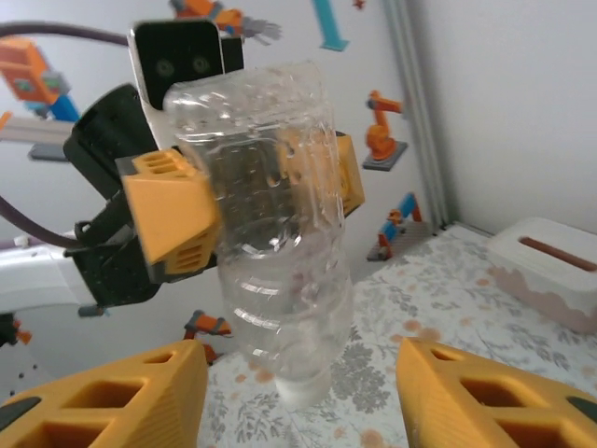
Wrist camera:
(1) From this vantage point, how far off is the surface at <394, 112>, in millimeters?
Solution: 823
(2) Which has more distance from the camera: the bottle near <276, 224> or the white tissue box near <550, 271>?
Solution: white tissue box
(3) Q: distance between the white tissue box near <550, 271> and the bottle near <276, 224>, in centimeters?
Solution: 57.6
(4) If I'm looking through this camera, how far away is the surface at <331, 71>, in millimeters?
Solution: 744
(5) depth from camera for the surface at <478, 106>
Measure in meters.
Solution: 0.742
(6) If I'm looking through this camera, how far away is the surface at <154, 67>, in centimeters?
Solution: 18.3
